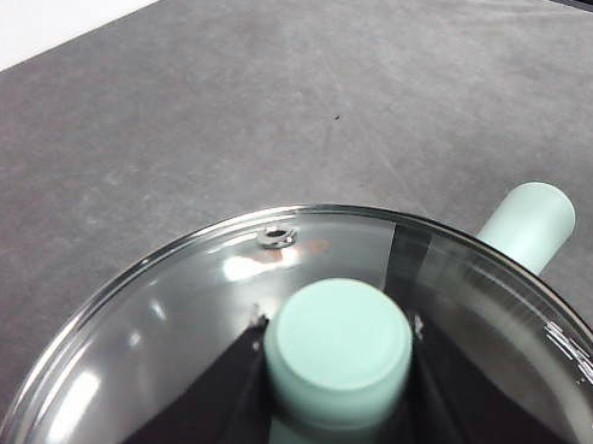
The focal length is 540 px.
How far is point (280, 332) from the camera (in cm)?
10.4
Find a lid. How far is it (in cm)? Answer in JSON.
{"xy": [155, 326], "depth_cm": 16.0}
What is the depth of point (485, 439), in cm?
8.3
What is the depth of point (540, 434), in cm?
8.4
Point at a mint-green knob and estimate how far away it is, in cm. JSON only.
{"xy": [337, 341], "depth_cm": 10.2}
